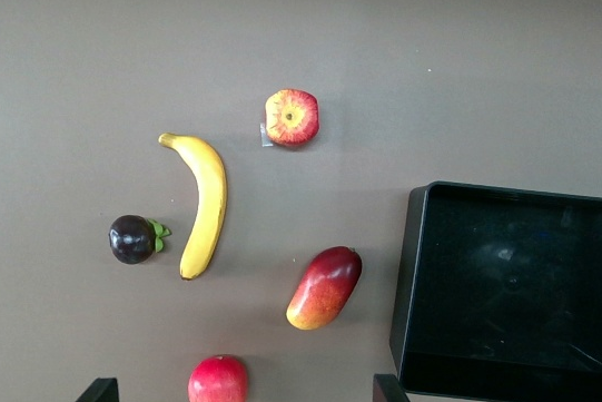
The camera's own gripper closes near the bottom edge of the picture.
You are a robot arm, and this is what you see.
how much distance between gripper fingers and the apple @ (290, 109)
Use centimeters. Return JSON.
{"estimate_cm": 38.5}
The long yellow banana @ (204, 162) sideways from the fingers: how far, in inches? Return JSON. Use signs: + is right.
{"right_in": -3.1}
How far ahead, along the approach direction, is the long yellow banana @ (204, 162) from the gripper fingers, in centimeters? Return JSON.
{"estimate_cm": 38.3}
